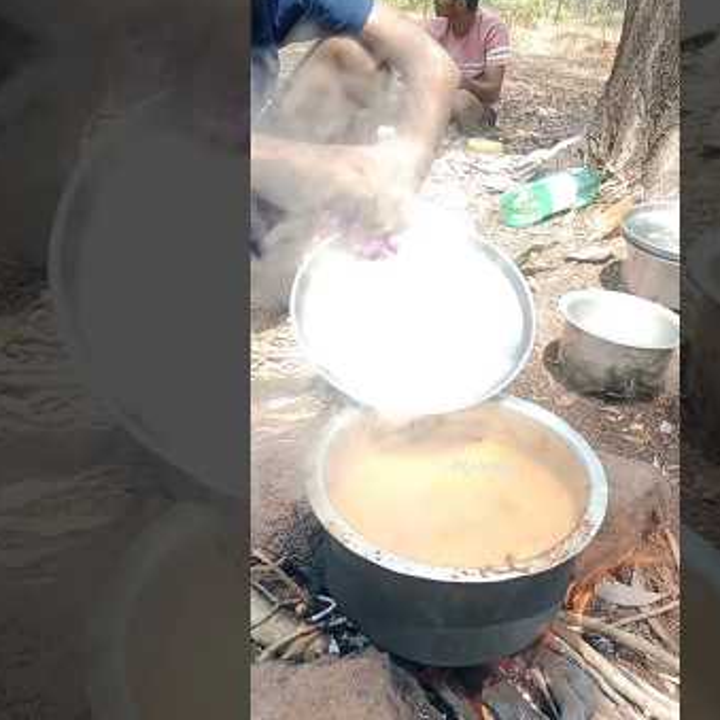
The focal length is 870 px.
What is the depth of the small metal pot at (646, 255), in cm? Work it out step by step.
Opposite edges: (670, 199), (669, 308)
Physical size ~ 35.7 cm
Apparent size = sqrt((670 - 669)**2 + (308 - 199)**2) = 109 px
Distance = focal length * physical size / apparent size = 870 * 35.7 / 109 = 284.9 cm
